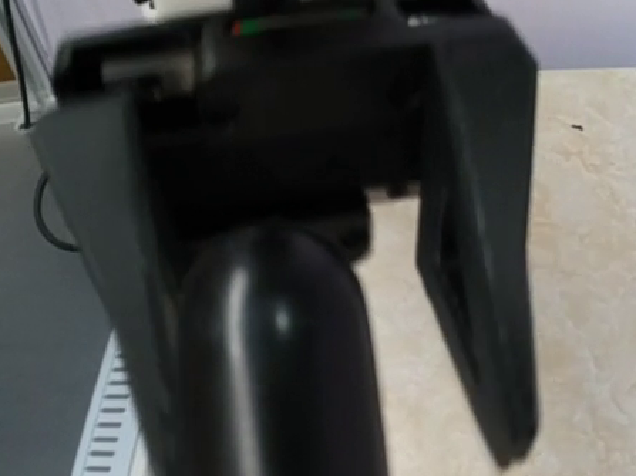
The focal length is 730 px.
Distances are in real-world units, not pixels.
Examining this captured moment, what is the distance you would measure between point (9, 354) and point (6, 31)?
352 millimetres

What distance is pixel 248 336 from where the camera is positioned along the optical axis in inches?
2.96

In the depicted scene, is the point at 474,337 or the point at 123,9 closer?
the point at 474,337

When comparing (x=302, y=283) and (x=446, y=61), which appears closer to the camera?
(x=302, y=283)

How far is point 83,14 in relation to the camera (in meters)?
0.698

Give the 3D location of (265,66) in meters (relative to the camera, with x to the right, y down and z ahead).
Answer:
(-0.011, -0.035, 0.147)

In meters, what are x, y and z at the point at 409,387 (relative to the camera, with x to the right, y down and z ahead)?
(0.057, 0.093, 0.445)

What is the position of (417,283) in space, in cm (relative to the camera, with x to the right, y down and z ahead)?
(6.9, 3.1, 50.1)

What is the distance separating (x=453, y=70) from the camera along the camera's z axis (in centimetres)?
14.6

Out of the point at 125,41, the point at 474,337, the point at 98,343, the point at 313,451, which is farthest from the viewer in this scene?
the point at 98,343

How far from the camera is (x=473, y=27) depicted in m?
0.155

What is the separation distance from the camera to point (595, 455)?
0.394 meters

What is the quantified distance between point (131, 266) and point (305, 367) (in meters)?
0.063

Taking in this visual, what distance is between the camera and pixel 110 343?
502mm

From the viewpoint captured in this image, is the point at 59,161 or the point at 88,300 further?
the point at 88,300

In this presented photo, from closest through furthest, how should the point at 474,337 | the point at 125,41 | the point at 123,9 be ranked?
the point at 474,337 < the point at 125,41 < the point at 123,9

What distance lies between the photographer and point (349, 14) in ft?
0.558

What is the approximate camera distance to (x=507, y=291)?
12.8cm

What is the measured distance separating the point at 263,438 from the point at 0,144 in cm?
71.7

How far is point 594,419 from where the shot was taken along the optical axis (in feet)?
1.344

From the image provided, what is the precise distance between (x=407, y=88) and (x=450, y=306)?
0.048 metres

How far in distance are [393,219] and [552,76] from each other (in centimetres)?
23.3

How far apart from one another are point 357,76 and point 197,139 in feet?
0.121
